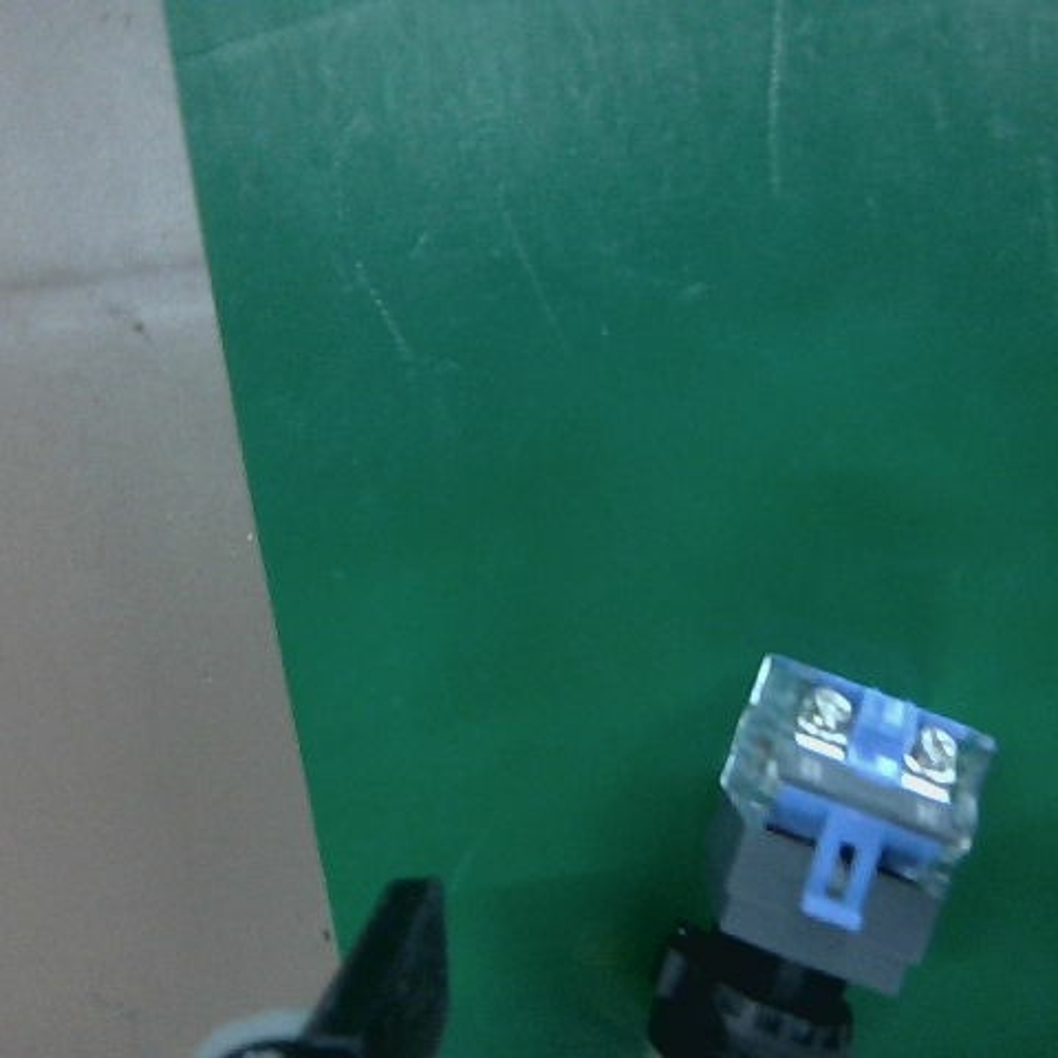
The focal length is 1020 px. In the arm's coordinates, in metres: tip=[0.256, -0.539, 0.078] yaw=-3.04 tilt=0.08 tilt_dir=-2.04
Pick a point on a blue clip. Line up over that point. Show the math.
Blue clip: at (851, 829)
Going straight down, the gripper lands at: (752, 905)
Error right in the image ≈ 0.013 m
Error up in the image ≈ 0.017 m
Image right, in the arm's axes = (cos(yaw), sin(yaw)) = (cos(-3.04), sin(-3.04)) = (-0.995, -0.101)
Image up, in the arm's axes = (-sin(yaw), cos(yaw)) = (0.101, -0.995)
Move = error right × image right + error up × image up = 0.013 × (-0.995, -0.101) + 0.017 × (0.101, -0.995) = (-0.011, -0.018) m
New position = tip + move = (0.256, -0.539) + (-0.011, -0.018) = (0.245, -0.557) m
Distance to move = √((-0.011)² + (-0.018)²) = 0.021 m
Lined up before the move (within 0.02 m)? 0.021 ≥ 0.02, so no
